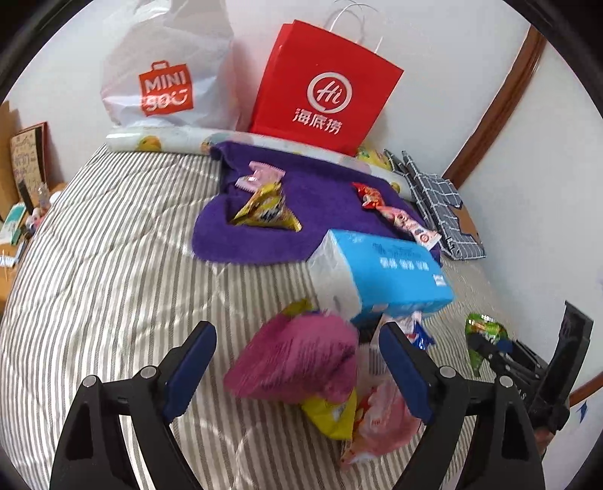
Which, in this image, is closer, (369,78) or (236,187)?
(236,187)

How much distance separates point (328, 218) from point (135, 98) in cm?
37.1

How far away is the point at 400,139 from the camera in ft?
1.805

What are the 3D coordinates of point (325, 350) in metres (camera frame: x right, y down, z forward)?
(0.016, 0.051, 0.126)

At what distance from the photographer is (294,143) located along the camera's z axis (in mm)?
372

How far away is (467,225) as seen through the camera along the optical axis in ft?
1.711

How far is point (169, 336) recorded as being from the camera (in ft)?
0.504

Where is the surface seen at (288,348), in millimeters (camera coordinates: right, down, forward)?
(-5, 50, 125)

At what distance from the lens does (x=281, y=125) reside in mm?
380

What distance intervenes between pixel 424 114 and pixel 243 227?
24.64 inches

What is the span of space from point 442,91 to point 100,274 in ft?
2.620

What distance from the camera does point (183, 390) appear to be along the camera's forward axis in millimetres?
67

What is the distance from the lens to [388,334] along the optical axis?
9.7 centimetres

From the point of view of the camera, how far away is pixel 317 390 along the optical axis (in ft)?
0.418

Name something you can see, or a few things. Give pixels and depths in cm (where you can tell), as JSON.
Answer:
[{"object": "white plastic bag", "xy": [165, 71]}, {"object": "purple towel", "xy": [316, 225], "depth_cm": 30.1}, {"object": "bedside table", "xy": [5, 280]}, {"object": "yellow packet", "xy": [334, 414], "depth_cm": 12.2}, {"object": "light pink packet", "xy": [380, 418], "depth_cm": 11.7}, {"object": "blurred pink packet", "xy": [297, 358], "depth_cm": 12.1}]

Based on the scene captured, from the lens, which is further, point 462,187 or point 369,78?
point 462,187

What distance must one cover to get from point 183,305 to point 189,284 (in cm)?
2.2

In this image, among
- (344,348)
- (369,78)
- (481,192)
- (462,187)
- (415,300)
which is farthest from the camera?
(462,187)
